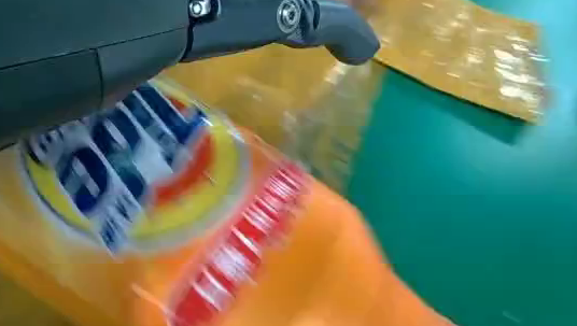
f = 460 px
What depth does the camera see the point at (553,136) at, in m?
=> Depth: 0.257 metres.
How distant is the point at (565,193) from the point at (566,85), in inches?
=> It's about 3.3 inches.
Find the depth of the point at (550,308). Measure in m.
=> 0.195 metres from the camera.
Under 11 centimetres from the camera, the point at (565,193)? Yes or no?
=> No.
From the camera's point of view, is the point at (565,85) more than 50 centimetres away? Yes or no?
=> No.
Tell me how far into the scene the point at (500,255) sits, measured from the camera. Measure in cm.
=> Its depth is about 20.5 centimetres.
